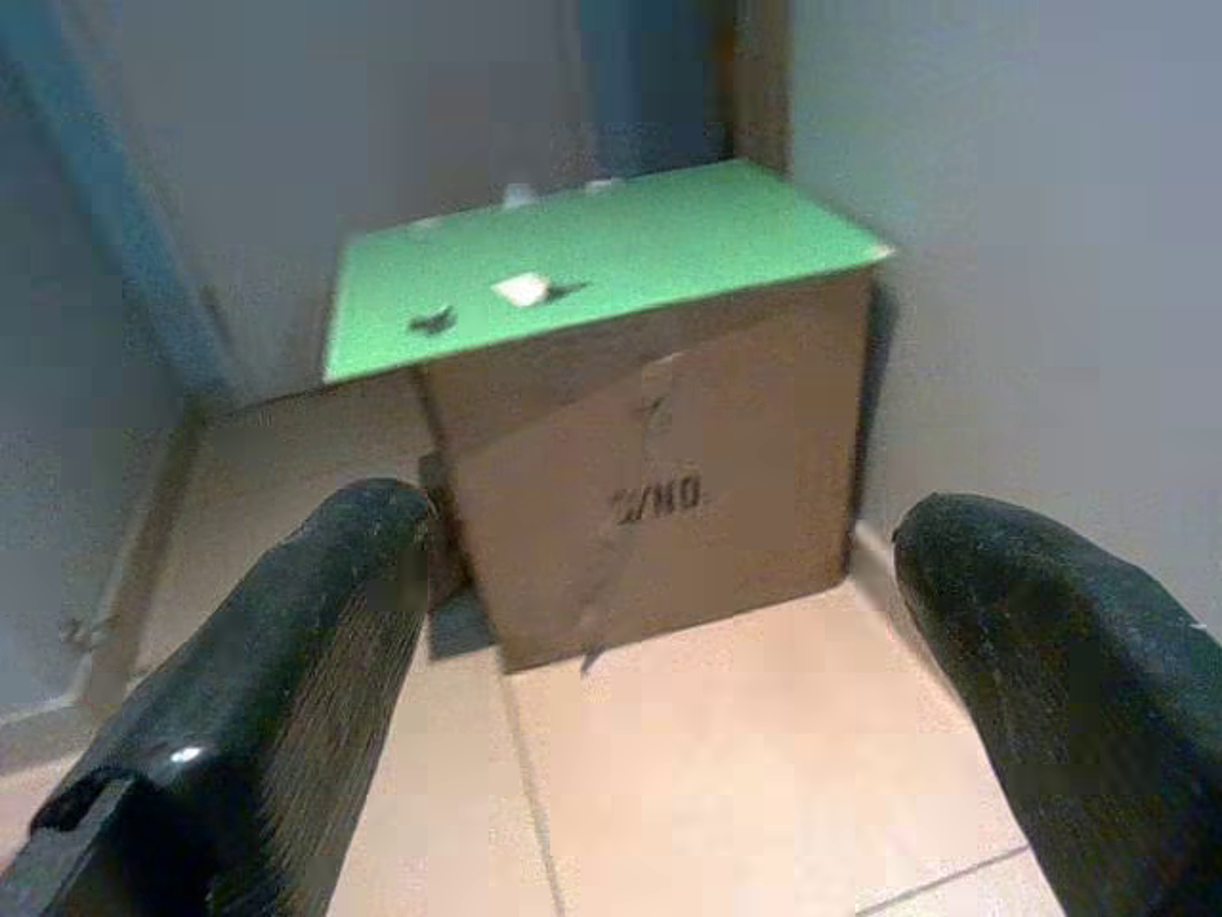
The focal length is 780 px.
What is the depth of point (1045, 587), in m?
0.075
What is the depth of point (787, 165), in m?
0.988
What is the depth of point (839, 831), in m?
0.811
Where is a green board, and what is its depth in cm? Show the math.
Position in the image: (694, 234)
Edges: (334, 311), (818, 206)
Size in the image = √((818 − 334)² + (311 − 206)²) = 495 px
Real size ≈ 57.4 cm
Distance = focal length × real size ÷ size in the image = 780 × 57.4 ÷ 495 = 90.4 cm
